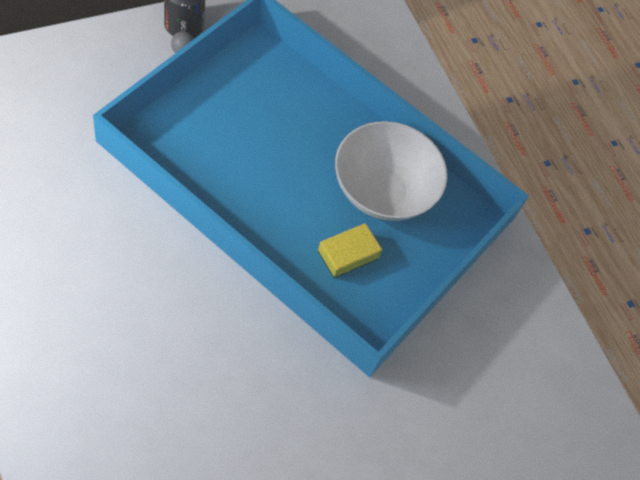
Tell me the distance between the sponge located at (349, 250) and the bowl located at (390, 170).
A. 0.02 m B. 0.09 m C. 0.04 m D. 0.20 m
D
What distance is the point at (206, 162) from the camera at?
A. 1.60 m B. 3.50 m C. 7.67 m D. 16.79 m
A
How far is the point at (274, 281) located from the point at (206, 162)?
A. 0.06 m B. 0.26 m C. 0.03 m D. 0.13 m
B
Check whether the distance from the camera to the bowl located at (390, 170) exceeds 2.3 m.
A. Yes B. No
B
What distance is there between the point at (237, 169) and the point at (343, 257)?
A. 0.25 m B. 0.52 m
A
